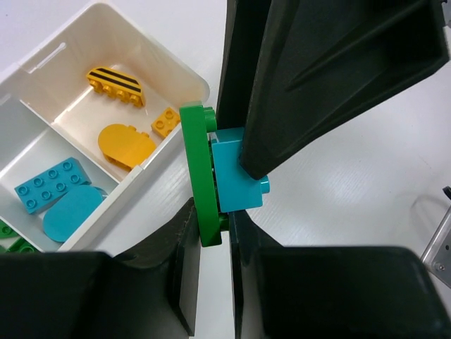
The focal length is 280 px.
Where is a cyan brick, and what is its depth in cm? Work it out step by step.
Location: (236, 180)
Opposite edges: (234, 128), (247, 209)
Apparent size = √((247 − 234)² + (209 − 128)²) = 82 px
True size ≈ 3.7 cm
Depth = focal length × true size / apparent size = 280 × 3.7 / 82 = 12.6 cm
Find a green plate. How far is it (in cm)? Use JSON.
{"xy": [199, 170], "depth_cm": 11.6}
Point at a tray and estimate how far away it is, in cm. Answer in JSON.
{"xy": [184, 77], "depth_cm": 27.0}
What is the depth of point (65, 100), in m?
0.311
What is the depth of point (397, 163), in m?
0.383
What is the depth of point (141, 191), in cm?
32.4
